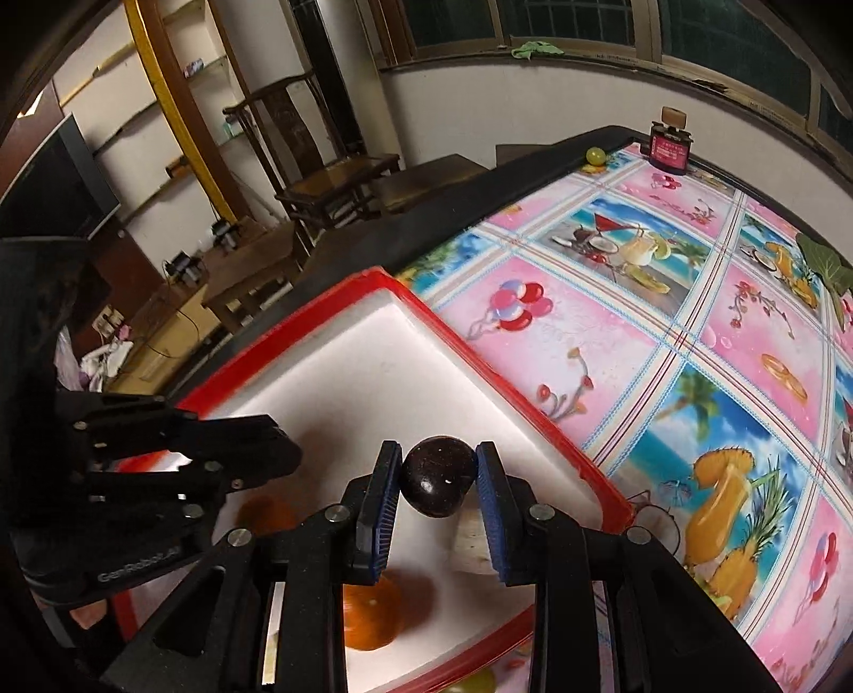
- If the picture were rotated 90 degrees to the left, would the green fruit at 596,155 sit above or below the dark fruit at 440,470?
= above
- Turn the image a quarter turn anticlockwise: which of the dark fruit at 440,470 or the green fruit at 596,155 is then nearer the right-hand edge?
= the dark fruit
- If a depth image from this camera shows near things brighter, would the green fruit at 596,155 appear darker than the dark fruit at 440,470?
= yes
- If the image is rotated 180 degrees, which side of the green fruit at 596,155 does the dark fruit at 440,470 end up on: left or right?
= right
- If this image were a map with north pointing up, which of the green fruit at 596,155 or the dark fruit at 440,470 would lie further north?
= the green fruit
